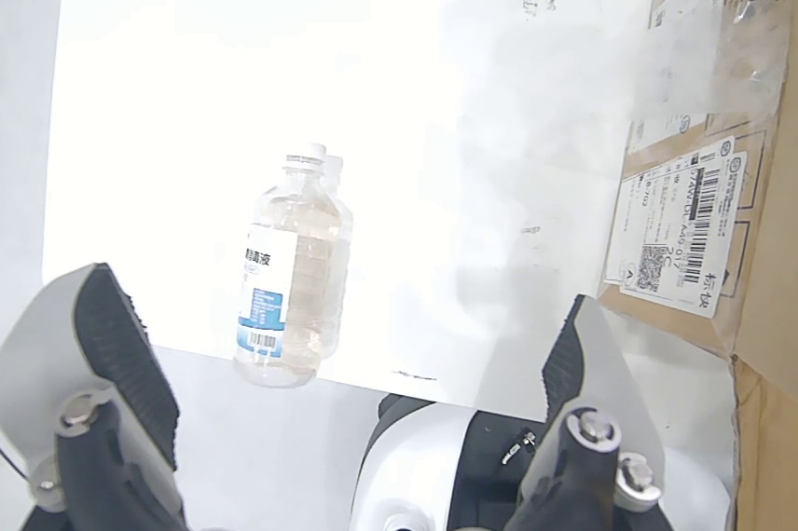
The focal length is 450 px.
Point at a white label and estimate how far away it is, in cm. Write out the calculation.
Location: (268, 248)
Opposite edges: (256, 351), (274, 229)
Size in pixels = √((274 - 256)² + (351 - 229)²) = 123 px
True size ≈ 8.8 cm
Distance = focal length · true size / size in pixels = 450 · 8.8 / 123 = 32.2 cm
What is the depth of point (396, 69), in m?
0.34
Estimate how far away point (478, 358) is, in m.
0.36
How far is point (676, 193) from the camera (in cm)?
23.7
